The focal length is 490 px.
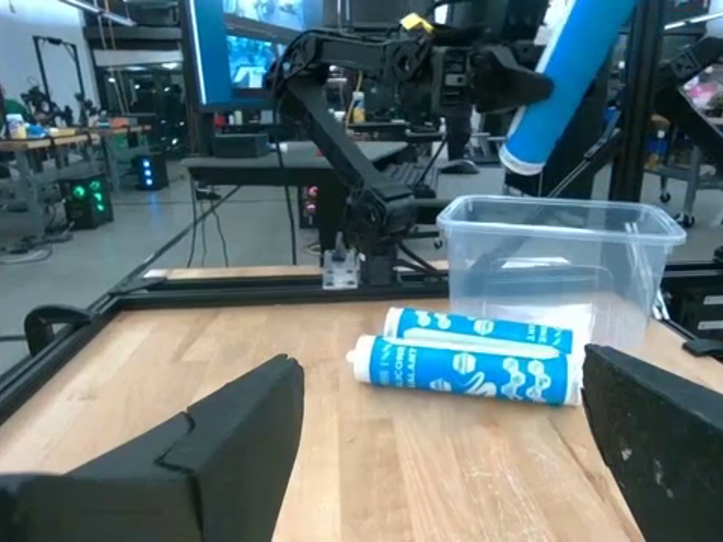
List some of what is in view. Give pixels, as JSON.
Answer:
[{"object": "clear bin", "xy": [556, 264]}]

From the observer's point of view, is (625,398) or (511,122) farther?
(511,122)

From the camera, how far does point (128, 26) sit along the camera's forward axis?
5.062 m

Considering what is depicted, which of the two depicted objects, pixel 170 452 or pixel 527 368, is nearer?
pixel 170 452

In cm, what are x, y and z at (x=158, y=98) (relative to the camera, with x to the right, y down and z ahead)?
(-209.3, -179.1, 519.9)

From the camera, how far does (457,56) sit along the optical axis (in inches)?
16.99

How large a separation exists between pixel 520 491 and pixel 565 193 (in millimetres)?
467

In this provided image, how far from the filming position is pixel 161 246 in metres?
4.003

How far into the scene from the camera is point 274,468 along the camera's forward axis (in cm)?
8.6

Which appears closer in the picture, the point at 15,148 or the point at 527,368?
the point at 527,368

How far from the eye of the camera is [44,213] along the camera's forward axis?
13.168 feet

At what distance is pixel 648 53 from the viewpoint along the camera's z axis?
0.621 metres

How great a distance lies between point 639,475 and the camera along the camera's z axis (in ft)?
0.264

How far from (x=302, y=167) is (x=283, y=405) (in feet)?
3.295

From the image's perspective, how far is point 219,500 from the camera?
0.220ft

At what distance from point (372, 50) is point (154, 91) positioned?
5316 millimetres

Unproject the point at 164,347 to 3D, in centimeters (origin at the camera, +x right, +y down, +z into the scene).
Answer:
(-22.4, 8.7, 57.1)

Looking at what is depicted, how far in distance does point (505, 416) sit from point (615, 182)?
424 mm
